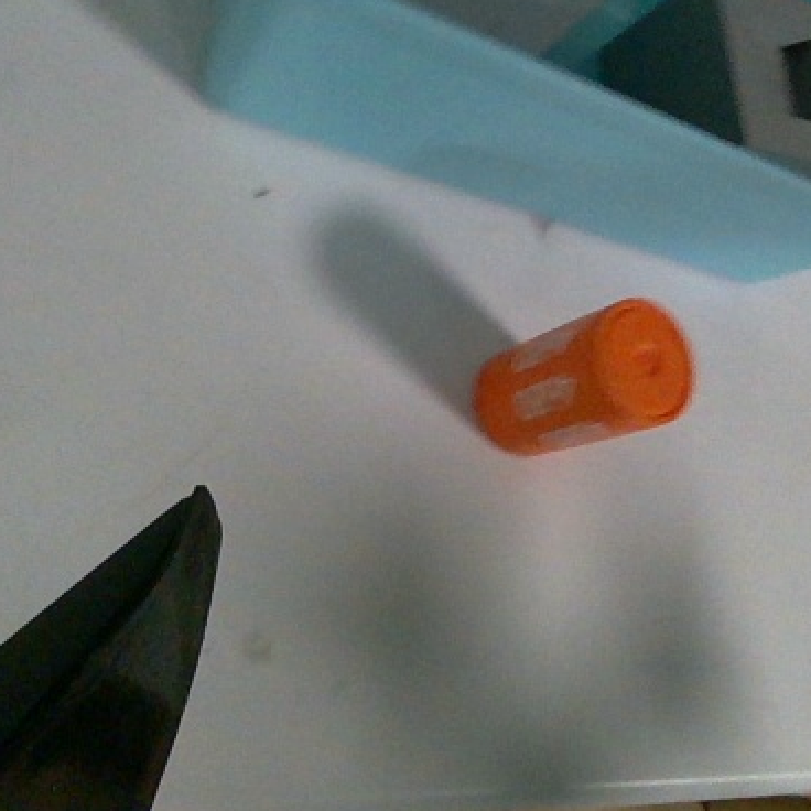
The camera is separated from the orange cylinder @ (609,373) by 290 millimeters.
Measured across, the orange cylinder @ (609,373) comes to 41 millimeters.
